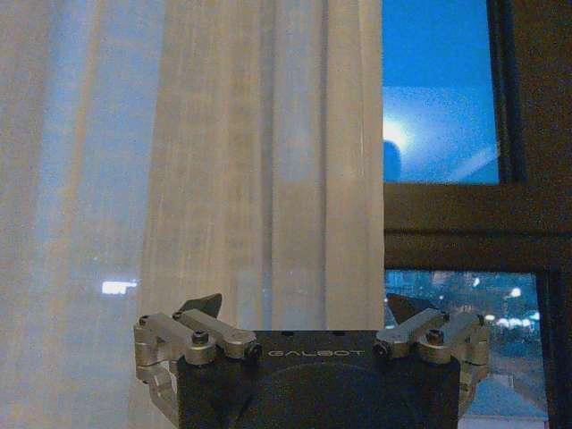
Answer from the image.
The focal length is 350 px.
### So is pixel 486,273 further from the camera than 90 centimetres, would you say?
No

